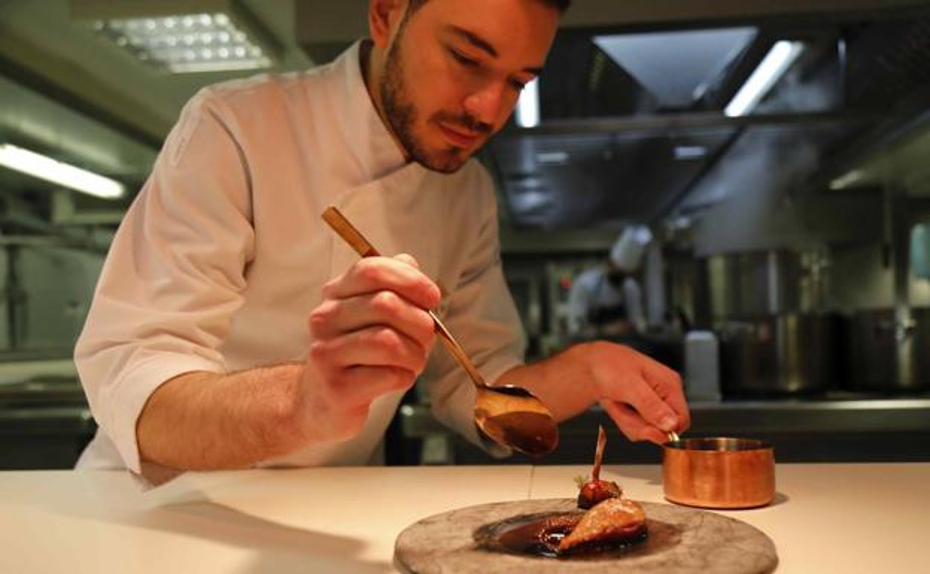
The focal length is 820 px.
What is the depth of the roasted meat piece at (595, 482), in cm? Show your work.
Edges: (600, 425), (618, 497)
Physical size ≈ 8.0 cm
Apparent size = sqrt((618 - 600)^2 + (497 - 425)^2) = 74 px
Depth = focal length * physical size / apparent size = 820 * 8.0 / 74 = 88.6 cm
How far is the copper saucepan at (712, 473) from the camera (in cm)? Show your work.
Edges: (662, 473), (775, 473)
Physical size ≈ 13.0 cm
Apparent size = 775 - 662 = 113 px
Depth = focal length * physical size / apparent size = 820 * 13.0 / 113 = 94.3 cm
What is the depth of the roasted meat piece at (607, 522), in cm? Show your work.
Edges: (560, 541), (645, 522)
Physical size ≈ 7.9 cm
Apparent size = sqrt((645 - 560)^2 + (541 - 522)^2) = 87 px
Depth = focal length * physical size / apparent size = 820 * 7.9 / 87 = 74.5 cm
